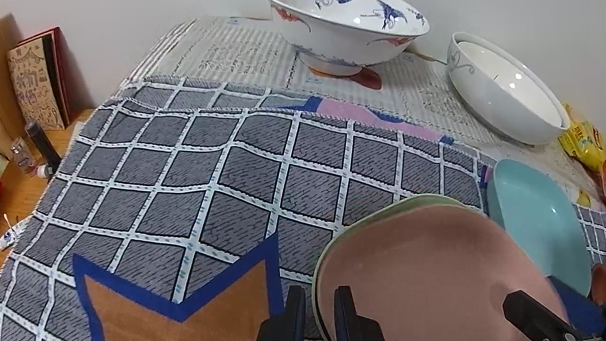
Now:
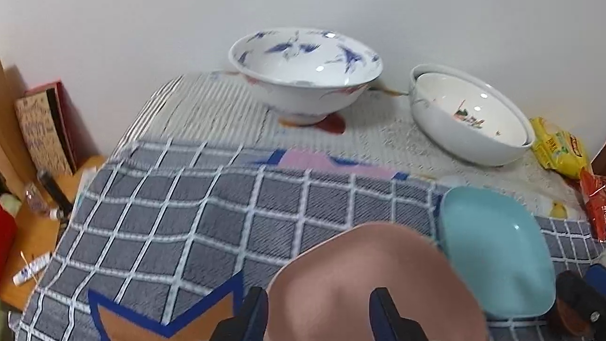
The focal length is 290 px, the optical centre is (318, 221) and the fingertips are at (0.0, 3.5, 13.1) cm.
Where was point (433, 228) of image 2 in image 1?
[481, 200]
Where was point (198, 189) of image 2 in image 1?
[219, 133]
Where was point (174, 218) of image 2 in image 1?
[188, 165]
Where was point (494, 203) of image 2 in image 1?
[537, 182]
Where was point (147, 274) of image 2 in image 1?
[152, 234]
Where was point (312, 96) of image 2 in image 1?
[360, 41]
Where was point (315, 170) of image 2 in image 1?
[359, 122]
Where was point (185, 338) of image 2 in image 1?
[205, 323]
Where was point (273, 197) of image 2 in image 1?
[312, 147]
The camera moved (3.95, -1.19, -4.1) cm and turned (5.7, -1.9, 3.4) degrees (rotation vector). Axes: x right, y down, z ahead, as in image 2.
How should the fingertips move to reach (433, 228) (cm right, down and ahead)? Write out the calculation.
Match in image 1: (481, 200)
Lens distortion: too large to triangulate
Depth ≈ 26.4 cm
Right of the camera ≈ 11.0 cm
Down from the camera ≈ 0.6 cm
From the fingertips = (right, down, depth) − fingertips = (11.0, 0.6, 26.4) − (0.0, 3.5, 13.1) = (11.0, -2.9, 13.3) cm
Between the fingers? no
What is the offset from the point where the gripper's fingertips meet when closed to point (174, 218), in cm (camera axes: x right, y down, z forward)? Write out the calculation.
Match in image 1: (188, 165)
Lens distortion: too large to triangulate
Depth ≈ 22.8 cm
Right of the camera ≈ -12.4 cm
Down from the camera ≈ -0.2 cm
From the fingertips = (right, down, depth) − fingertips = (-12.4, -0.2, 22.8) − (0.0, 3.5, 13.1) = (-12.4, -3.7, 9.7) cm
Between the fingers? no
